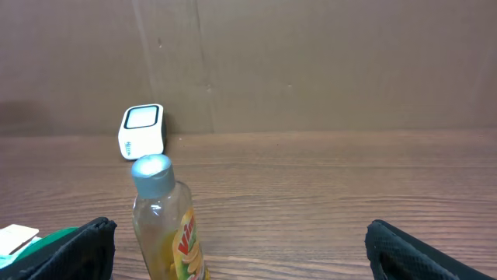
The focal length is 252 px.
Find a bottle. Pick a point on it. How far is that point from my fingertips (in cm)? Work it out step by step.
Where the fingertips would meet: pixel (245, 231), depth: about 9.5 cm
Bottle: pixel (167, 227), depth: about 20.4 cm
Ahead = object depth - fingertip depth = 20.4 - 9.5 = 10.9 cm
Right of the fingertips: about -6.4 cm
Down from the fingertips: about 3.6 cm
Total distance = sqrt(ahead^2 + right^2 + down^2) = sqrt(10.9^2 + (-6.4)^2 + 3.6^2) = 13.1 cm
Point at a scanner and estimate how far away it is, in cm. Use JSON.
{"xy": [141, 132], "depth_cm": 53.2}
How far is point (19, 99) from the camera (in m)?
0.706
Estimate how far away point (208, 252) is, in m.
0.313
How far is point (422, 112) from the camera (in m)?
0.562
